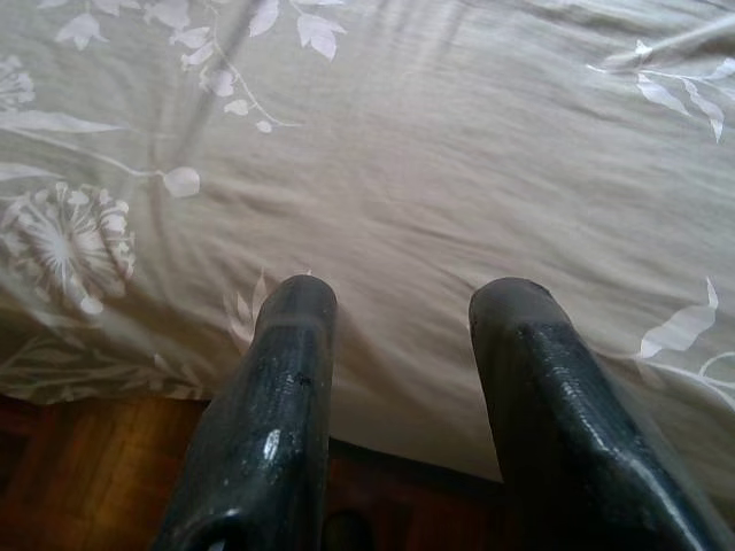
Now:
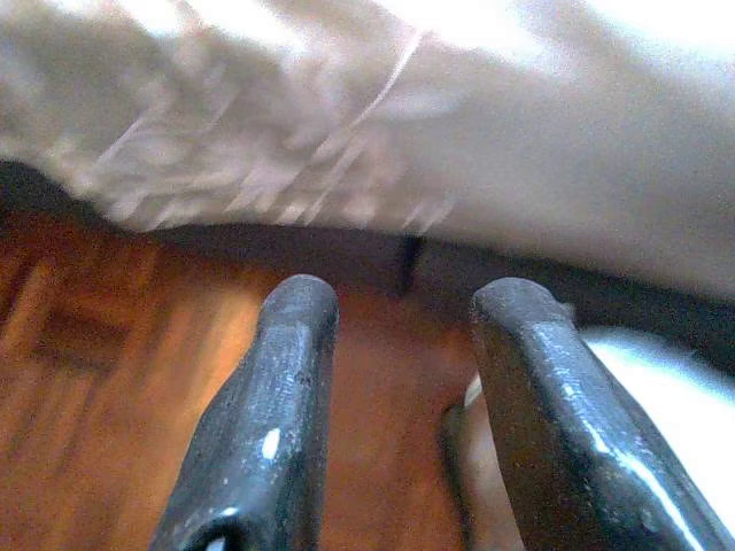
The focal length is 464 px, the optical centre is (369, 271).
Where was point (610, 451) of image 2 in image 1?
on the gripper
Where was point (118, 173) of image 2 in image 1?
[20, 374]
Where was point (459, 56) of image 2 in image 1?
hidden
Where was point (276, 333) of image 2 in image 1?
on the gripper
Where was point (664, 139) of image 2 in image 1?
[425, 428]
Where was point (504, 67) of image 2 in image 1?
hidden
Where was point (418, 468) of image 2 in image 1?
out of view
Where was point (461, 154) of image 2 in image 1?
hidden
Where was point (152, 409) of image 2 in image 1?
[52, 521]
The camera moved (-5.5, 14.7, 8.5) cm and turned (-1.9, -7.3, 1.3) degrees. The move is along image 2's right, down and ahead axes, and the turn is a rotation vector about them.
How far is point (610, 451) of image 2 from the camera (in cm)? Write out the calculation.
Same point in image 1: it moves with the camera, so can't triangulate
Depth by eye: about 5.5 cm
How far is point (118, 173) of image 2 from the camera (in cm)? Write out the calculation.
Same point in image 1: (20, 374)
Lens distortion: small
Corrected for the turn = (20, 374) rotated by (1.9, 7.3, -1.3) degrees = (109, 357)
Shift in y = 357 - 173 = 184 px
Pixels from centre = 357 - 271 = 86 px
Depth = (focal length * move down - pixels from centre * move ahead) / shift = (464 * 14.7 - 86 * 8.5) / 184 = (6820.8 - 731) / 184 = 6089.8 / 184 = 33.1 cm
